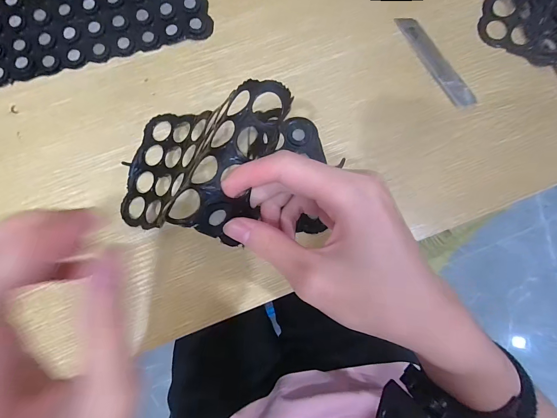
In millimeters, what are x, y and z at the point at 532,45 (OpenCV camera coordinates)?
(232, -150, 277)

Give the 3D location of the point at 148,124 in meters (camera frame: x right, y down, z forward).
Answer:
(-0.113, -0.074, 0.265)

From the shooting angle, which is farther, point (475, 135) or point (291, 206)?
point (475, 135)

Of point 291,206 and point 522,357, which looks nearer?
point 291,206

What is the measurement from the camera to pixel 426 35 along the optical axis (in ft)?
0.923

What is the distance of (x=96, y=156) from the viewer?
25.8 cm

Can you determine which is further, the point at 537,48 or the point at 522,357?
the point at 522,357

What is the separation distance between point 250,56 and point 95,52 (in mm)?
140

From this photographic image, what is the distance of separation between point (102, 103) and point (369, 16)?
0.845ft

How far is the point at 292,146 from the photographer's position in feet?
0.864

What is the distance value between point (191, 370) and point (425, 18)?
18.75 inches

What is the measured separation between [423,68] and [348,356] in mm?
346

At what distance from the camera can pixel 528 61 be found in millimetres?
278

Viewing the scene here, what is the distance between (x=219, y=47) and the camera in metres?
0.278

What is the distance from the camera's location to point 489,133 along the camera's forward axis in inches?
10.60

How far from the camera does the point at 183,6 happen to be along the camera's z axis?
280 mm

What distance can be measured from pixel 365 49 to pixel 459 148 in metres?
0.125

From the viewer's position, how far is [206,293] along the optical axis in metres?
0.246

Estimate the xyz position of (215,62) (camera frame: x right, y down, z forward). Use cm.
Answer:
(-5.7, -13.3, 27.5)

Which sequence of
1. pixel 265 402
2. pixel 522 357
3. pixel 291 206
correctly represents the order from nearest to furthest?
pixel 291 206 → pixel 265 402 → pixel 522 357

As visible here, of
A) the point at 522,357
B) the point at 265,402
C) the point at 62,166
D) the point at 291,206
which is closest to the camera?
the point at 291,206

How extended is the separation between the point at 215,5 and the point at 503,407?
383 mm

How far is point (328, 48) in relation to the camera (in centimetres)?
28.2
